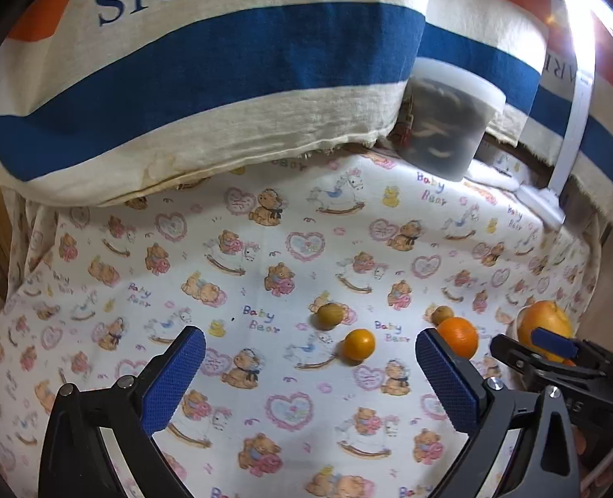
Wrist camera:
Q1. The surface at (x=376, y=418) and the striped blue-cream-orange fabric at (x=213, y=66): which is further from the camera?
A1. surface at (x=376, y=418)

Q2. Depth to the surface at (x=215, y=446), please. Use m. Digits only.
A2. 0.125

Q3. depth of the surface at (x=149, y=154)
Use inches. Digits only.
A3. 5.3

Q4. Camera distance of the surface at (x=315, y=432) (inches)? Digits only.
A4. 5.8

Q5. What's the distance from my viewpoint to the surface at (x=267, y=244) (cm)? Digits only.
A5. 23.3

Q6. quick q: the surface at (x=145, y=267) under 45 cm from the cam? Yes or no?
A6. Yes

